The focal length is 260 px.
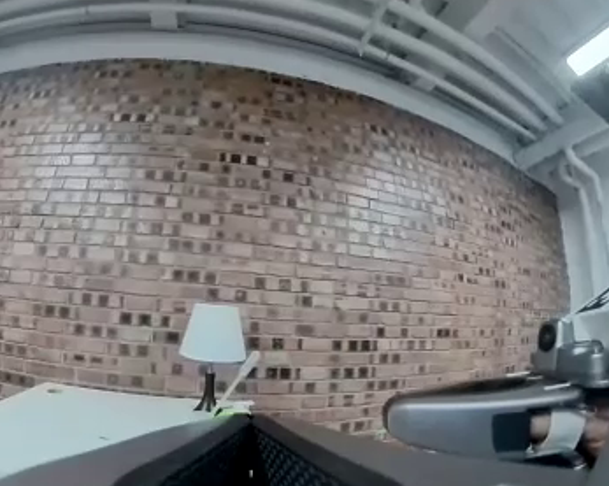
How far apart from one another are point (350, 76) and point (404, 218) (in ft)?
3.141

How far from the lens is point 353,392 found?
3.472ft

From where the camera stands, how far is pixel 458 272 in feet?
4.829

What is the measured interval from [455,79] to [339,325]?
191.3cm

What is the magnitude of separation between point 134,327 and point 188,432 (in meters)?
0.972

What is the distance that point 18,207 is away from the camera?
73.5 centimetres

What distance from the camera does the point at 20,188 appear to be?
0.755 metres

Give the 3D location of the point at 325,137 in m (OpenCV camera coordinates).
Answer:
(0.118, -0.545, 1.372)

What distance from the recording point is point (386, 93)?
1674 mm

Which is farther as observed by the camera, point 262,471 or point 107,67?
point 107,67

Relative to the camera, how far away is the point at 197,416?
656 millimetres

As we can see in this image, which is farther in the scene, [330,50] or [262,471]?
[330,50]

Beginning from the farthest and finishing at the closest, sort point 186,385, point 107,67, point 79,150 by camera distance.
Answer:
point 107,67, point 79,150, point 186,385

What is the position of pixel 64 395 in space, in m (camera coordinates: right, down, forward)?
(-0.783, 0.494, 0.550)

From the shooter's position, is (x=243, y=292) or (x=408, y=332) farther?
(x=408, y=332)

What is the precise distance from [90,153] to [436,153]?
6.350 feet

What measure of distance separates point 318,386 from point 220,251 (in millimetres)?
697

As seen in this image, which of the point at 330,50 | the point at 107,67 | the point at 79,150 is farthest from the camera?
the point at 330,50

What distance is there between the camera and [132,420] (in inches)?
21.00

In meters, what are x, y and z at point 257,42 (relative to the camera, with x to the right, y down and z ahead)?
(-0.228, -1.219, 1.425)

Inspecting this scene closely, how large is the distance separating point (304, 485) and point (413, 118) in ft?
6.603

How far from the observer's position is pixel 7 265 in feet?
2.173

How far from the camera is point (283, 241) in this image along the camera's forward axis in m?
1.125
